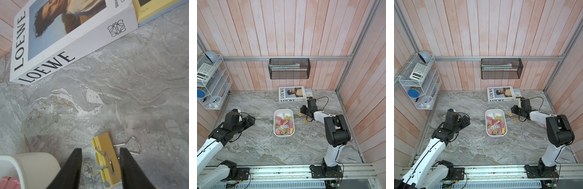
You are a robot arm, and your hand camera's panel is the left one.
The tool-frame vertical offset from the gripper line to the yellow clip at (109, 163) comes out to 38 millimeters down.
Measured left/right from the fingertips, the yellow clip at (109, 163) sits 9 millimeters right.
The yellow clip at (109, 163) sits 125 millimeters from the camera.
